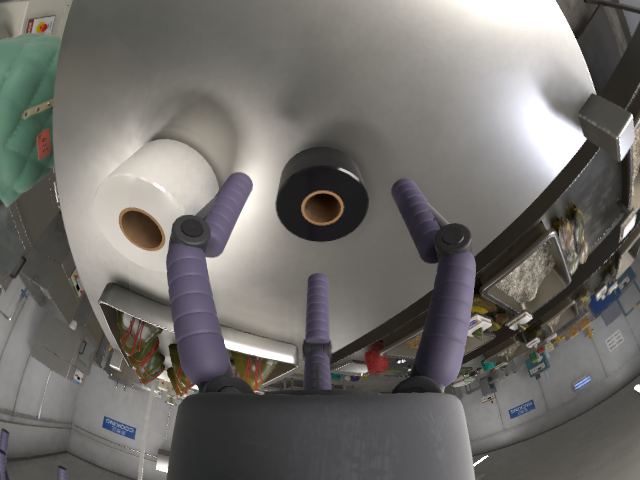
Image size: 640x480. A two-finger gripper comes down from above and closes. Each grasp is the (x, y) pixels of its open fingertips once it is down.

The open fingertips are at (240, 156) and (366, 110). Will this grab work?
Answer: No

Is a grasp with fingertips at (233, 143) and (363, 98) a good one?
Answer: No

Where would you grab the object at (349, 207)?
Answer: [[263, 193], [378, 184]]

